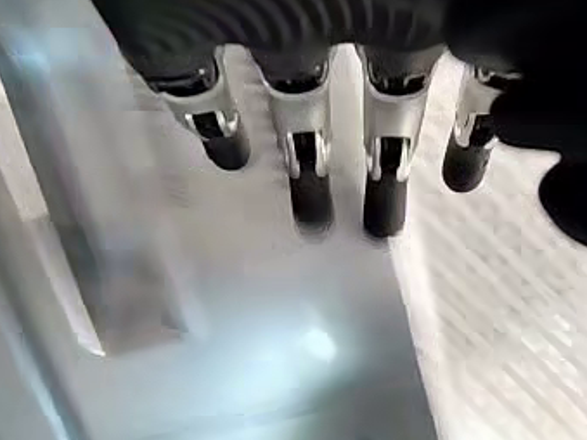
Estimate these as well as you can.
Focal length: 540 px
Can you tell me which is farther away, the surface at <343, 381> or the surface at <309, 153>?
1) the surface at <309, 153>
2) the surface at <343, 381>
Answer: 2
Estimate depth: the surface at <142, 328>.
1) 22.3 cm
2) 43.8 cm
3) 5.8 cm
4) 11.3 cm
Answer: 1
What's the distance from my viewpoint to the surface at <75, 236>?
1) 22.1 cm
2) 43.1 cm
Answer: 1
Along the viewing direction, how far away is the surface at <32, 220>?
1) 22.3 cm
2) 38.7 cm
3) 12.9 cm
4) 7.4 cm
Answer: 1
